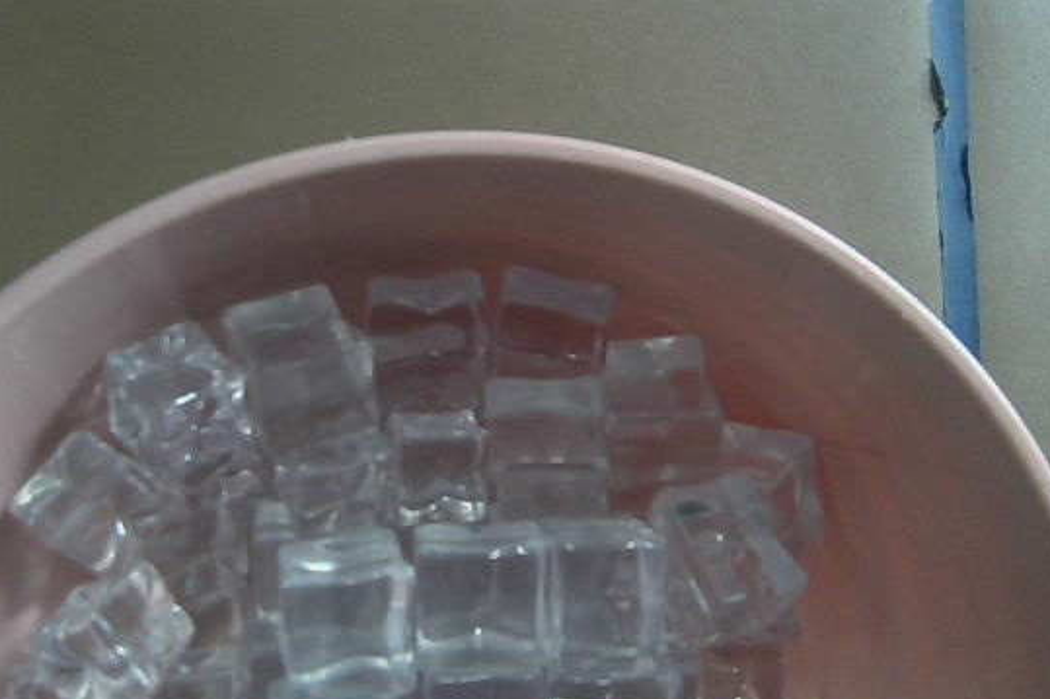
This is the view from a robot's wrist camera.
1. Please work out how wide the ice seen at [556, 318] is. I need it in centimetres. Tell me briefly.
Approximately 2 centimetres.
